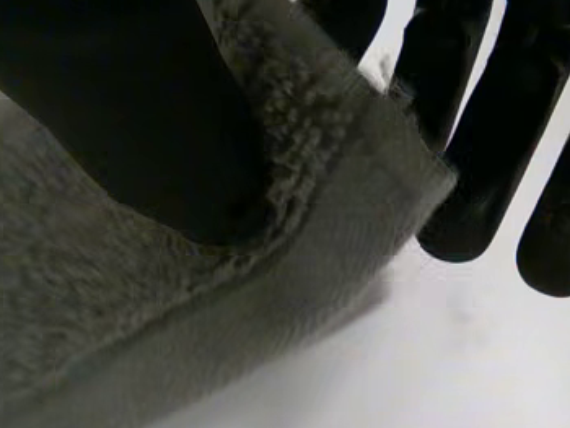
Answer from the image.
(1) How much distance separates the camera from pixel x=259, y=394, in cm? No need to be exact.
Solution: Roughly 26 centimeters.
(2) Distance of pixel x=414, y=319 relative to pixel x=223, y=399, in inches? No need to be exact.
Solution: Roughly 5 inches.
